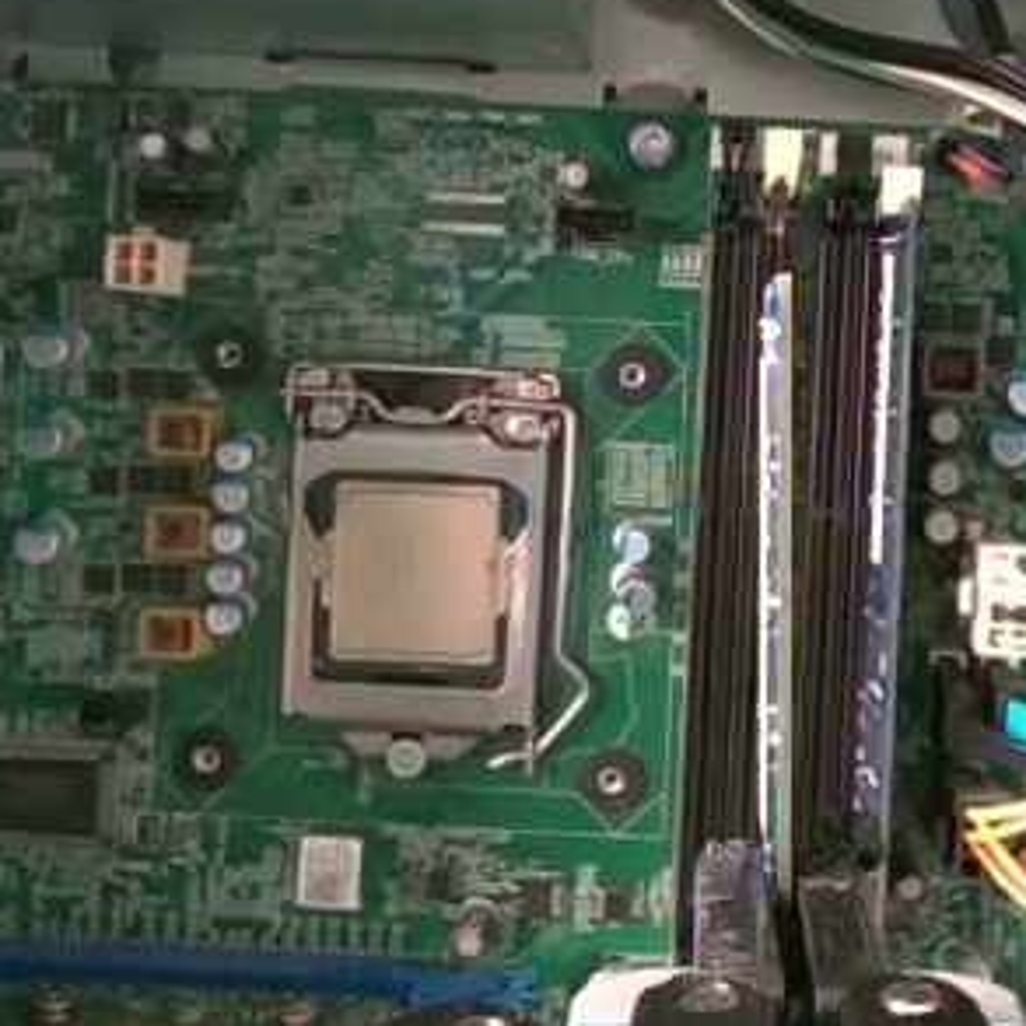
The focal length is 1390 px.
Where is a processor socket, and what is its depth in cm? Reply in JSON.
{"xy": [432, 470], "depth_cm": 25.4}
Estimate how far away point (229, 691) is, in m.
0.257
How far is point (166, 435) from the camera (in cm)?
25.2
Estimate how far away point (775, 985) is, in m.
0.117
